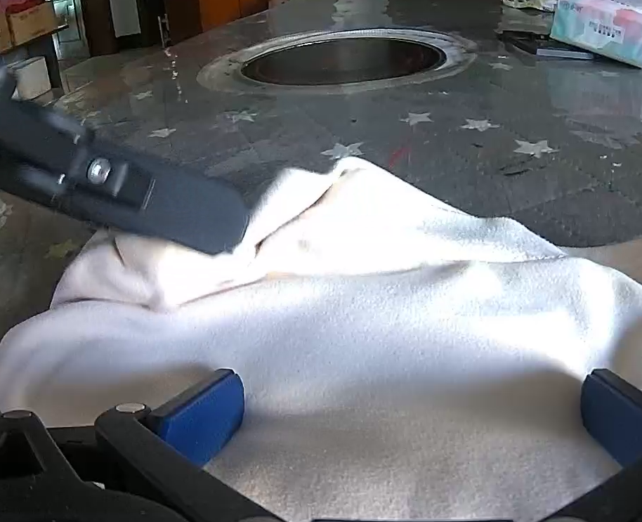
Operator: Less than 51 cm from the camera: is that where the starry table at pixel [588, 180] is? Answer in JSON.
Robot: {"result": true}
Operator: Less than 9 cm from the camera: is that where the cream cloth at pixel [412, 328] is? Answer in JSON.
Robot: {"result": false}
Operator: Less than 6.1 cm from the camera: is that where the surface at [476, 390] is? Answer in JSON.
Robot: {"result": false}
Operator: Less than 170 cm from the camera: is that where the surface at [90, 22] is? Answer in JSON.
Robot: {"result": false}
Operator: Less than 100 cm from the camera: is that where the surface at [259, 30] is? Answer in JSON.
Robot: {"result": true}
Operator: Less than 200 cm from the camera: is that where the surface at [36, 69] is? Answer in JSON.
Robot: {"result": false}
